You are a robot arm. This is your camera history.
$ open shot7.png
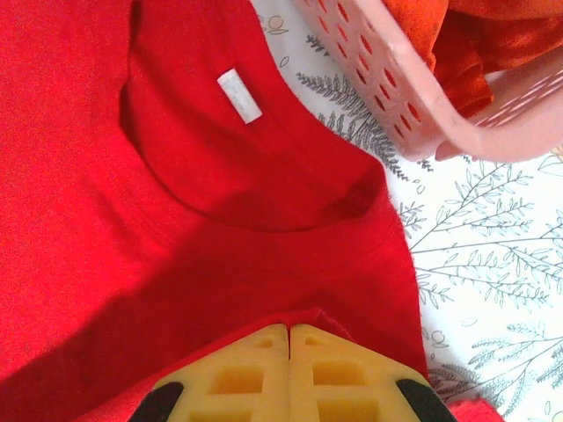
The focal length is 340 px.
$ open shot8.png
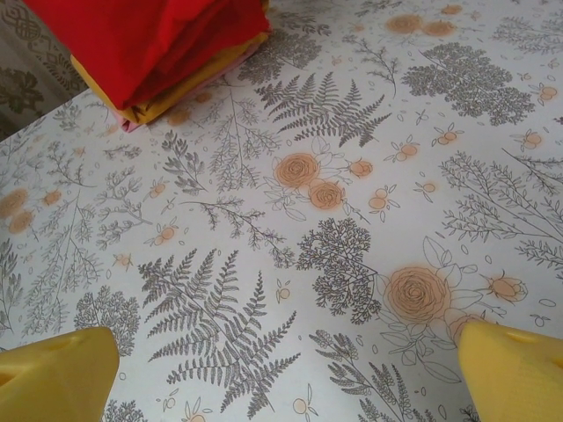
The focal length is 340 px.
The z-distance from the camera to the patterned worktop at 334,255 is 26 cm.
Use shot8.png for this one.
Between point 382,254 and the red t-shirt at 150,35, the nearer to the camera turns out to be point 382,254.
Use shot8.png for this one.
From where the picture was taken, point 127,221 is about 33 cm away.
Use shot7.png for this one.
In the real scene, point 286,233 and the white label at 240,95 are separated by 7 cm, point to point.
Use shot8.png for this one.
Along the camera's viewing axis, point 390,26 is 40 cm out.
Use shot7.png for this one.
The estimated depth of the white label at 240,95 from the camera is 17 cm.
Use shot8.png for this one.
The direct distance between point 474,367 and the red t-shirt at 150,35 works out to 33 cm.
